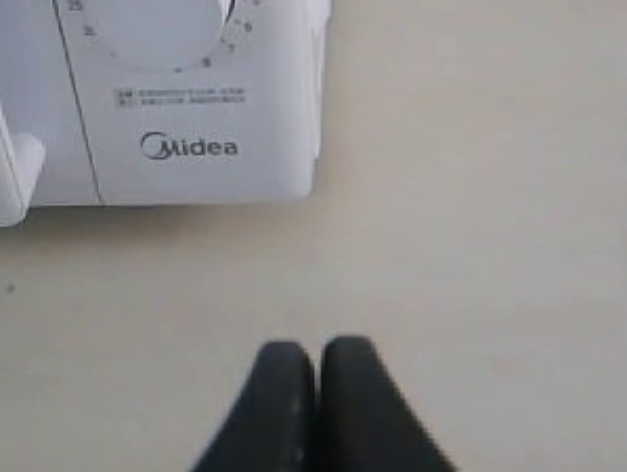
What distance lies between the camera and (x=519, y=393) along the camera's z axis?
0.34 meters

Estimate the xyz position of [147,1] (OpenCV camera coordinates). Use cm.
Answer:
(-5.2, -7.4, 31.9)

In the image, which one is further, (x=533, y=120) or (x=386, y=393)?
(x=533, y=120)

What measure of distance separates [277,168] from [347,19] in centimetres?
17.9

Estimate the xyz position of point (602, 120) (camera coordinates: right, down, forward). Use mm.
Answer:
(127, -51, 451)

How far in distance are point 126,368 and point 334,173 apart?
127 millimetres

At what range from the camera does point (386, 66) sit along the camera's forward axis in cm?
49.7

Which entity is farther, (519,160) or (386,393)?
(519,160)

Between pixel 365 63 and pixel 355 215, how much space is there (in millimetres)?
117

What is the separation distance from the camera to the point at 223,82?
0.35m

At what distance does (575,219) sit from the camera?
0.40 meters

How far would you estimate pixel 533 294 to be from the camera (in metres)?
0.37

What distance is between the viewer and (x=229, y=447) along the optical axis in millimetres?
93

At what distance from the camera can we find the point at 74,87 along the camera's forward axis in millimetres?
360

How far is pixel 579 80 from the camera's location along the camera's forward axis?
18.73 inches

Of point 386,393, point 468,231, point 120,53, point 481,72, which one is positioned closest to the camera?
point 386,393

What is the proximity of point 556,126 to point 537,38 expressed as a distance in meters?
0.08

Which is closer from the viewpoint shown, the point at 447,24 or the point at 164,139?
the point at 164,139

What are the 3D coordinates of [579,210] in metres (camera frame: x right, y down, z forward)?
(0.104, -0.010, 0.406)

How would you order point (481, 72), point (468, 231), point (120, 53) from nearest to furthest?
point (120, 53)
point (468, 231)
point (481, 72)

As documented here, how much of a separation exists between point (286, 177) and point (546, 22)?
20.7 cm

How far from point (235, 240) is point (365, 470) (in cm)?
31.7

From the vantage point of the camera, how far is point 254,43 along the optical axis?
344 millimetres
